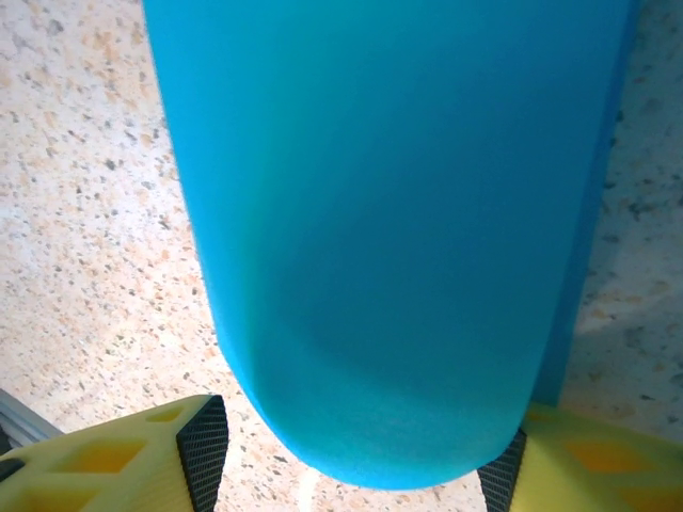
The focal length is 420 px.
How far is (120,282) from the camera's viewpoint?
148 mm

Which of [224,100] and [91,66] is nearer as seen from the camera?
[224,100]

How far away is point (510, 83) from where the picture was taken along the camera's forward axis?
0.203 ft

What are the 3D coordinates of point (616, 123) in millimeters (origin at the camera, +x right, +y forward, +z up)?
(41, 61, 20)

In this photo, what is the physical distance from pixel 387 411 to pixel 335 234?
36 millimetres

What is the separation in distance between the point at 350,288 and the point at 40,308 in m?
0.18

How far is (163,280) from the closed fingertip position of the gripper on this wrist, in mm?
77

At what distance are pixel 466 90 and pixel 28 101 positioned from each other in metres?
0.14

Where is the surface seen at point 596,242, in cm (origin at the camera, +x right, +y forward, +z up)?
(4.2, 6.9, 0.3)

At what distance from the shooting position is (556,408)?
0.09 m

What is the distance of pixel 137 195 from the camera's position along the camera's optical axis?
12.3 centimetres

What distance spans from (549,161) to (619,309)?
1.18 inches

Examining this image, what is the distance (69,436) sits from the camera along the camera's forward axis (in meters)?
0.07

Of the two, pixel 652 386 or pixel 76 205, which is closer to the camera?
pixel 652 386

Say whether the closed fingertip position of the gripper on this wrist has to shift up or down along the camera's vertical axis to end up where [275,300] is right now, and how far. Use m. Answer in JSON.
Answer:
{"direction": "up", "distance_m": 0.027}

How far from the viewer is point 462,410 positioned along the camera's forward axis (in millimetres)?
79

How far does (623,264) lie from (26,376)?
299 millimetres

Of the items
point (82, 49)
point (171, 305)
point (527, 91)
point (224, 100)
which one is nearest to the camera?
point (527, 91)

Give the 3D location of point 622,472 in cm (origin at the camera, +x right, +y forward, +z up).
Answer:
(4.0, 5.9, -3.0)

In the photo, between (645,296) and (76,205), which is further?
(76,205)

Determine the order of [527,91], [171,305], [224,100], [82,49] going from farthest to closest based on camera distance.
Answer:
[171,305] > [82,49] > [224,100] > [527,91]

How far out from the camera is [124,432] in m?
0.07

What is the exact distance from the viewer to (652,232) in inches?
2.56

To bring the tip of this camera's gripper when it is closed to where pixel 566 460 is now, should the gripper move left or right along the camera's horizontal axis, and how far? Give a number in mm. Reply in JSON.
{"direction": "right", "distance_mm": 32}

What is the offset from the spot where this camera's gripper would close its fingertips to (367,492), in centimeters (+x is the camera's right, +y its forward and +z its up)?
(0.6, 3.6, -3.7)

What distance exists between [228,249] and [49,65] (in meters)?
0.08

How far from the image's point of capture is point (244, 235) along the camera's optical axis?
0.09 meters
